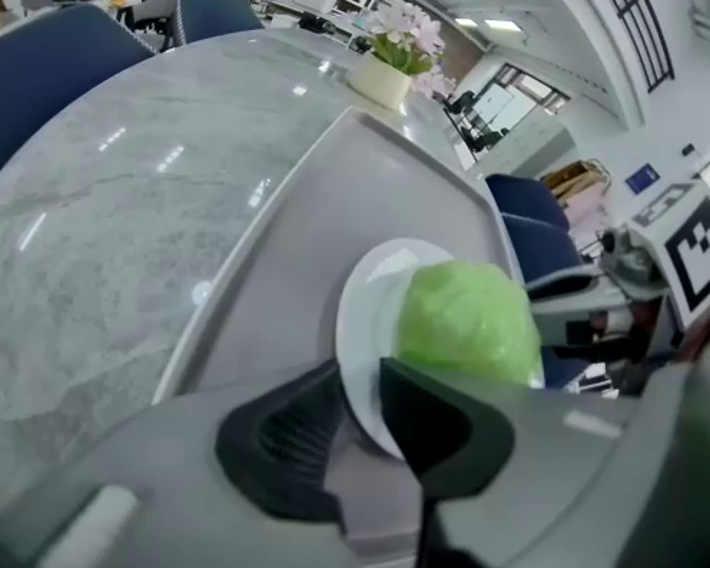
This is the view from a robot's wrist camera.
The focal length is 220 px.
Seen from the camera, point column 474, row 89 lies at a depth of 3.484 m.
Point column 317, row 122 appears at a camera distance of 0.219 m.
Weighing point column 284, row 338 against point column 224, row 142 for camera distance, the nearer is point column 284, row 338.
